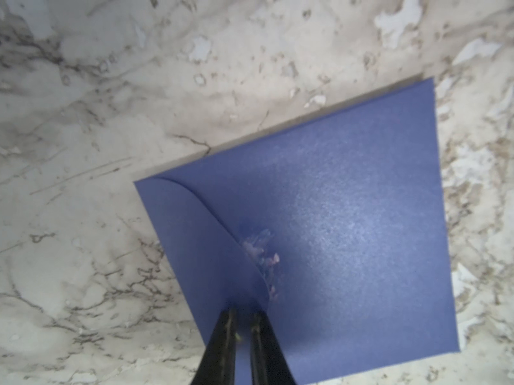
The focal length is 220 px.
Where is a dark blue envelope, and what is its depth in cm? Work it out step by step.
Location: (331, 233)
Edges: (188, 304), (444, 214)
Size in the image = √((444 - 188)² + (304 - 214)²) = 271 px
Actual size ≈ 11.3 cm
Depth = focal length × actual size / size in the image = 220 × 11.3 / 271 = 9.2 cm
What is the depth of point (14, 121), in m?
0.086
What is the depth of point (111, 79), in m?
0.081
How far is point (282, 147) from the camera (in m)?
0.083
